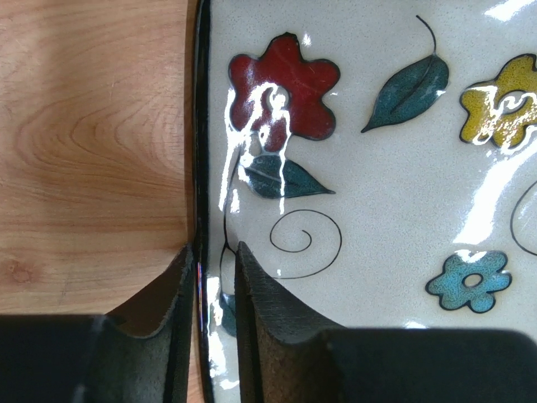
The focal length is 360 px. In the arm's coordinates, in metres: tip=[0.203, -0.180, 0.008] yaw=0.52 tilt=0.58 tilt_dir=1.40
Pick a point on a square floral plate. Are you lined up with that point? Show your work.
Square floral plate: pixel (382, 113)
Where the gripper would land: (214, 249)
Gap right in the image ≈ 0.062 m
Gap up in the image ≈ 0.054 m
Image right, in the arm's axes = (cos(yaw), sin(yaw)) = (cos(0.52), sin(0.52)) = (0.868, 0.497)
Image up, in the arm's axes = (-sin(yaw), cos(yaw)) = (-0.497, 0.868)
Move = gap right * image right + gap up * image up = 0.062 * (0.868, 0.497) + 0.054 * (-0.497, 0.868) = (0.027, 0.078) m
Target = tip + move = (0.203, -0.180) + (0.027, 0.078) = (0.230, -0.102) m
Length of the move = sqrt(0.027^2 + 0.078^2) = 0.083 m
Lined up (within 0.02 m)? 0.083 >= 0.02, so no
